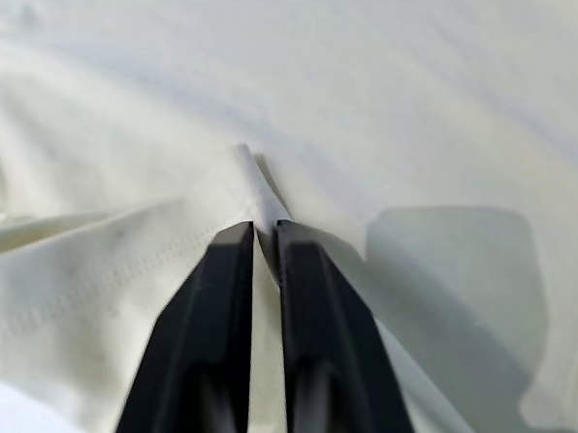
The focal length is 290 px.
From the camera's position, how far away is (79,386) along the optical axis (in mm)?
89

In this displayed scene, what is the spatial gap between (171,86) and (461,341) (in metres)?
0.150

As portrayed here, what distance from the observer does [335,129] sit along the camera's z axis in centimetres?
11.8

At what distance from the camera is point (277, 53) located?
136 millimetres

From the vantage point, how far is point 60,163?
11.8 cm

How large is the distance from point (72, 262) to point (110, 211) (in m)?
0.021

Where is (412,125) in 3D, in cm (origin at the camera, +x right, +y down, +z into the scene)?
(4.8, -3.5, 11.5)

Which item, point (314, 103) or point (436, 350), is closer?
point (436, 350)

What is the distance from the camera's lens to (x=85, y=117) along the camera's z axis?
13.2 centimetres

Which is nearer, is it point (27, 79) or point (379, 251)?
point (379, 251)

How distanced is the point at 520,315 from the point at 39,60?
0.766ft

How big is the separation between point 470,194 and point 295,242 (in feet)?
0.219

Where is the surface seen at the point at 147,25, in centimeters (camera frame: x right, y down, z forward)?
(-7.2, -9.8, 15.2)

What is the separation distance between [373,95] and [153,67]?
10.2 cm

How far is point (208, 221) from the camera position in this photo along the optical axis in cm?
10.5

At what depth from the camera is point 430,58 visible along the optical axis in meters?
0.125

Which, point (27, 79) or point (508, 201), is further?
point (27, 79)

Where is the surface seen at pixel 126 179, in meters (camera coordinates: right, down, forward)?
(-0.063, -0.014, 0.114)

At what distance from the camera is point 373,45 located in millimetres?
131

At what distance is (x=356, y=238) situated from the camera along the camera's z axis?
0.102m
